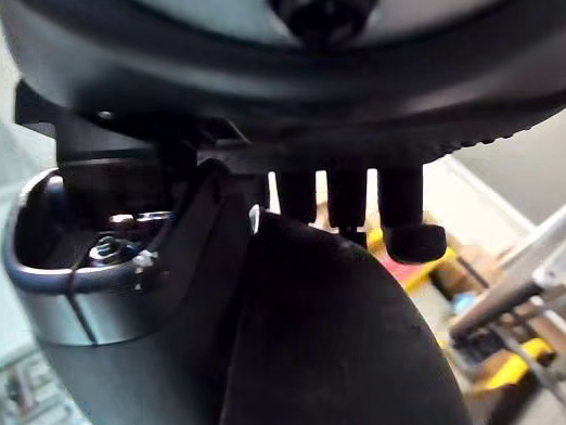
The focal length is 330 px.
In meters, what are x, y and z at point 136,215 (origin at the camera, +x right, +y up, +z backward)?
(-0.027, -0.001, -0.061)

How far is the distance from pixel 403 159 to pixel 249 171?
0.038 meters

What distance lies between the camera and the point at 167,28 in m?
0.047

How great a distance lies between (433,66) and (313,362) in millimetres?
56

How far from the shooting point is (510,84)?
0.055m

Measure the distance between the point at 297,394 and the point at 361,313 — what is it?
0.077 feet

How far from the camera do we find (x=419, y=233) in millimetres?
132

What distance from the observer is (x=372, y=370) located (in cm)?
6.6

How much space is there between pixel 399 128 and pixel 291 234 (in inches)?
1.62

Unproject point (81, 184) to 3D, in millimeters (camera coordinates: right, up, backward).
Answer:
(-37, 5, -61)

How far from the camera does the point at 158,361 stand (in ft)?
0.182

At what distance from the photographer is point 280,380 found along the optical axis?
60mm

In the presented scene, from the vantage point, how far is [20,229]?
0.198 feet

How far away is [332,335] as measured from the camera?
6.9 cm

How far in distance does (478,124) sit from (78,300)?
7.7cm

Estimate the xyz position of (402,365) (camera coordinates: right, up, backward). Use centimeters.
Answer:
(2.5, -3.2, -6.8)

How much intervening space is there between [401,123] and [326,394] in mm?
52

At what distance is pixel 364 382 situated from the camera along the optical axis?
0.209 ft
